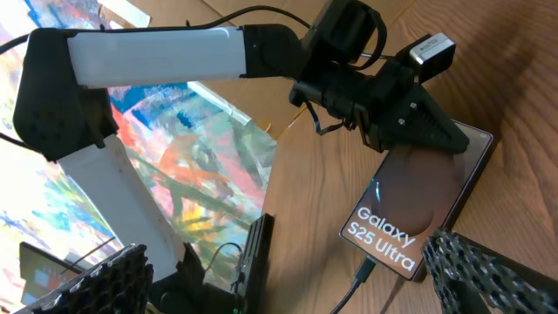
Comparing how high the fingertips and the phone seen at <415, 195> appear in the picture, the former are lower.
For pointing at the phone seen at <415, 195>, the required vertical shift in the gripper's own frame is down.
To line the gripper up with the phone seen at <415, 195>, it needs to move 13.2 cm right.
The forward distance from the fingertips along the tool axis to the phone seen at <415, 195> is 15.8 cm.
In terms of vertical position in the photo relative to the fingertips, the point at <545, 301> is further down.
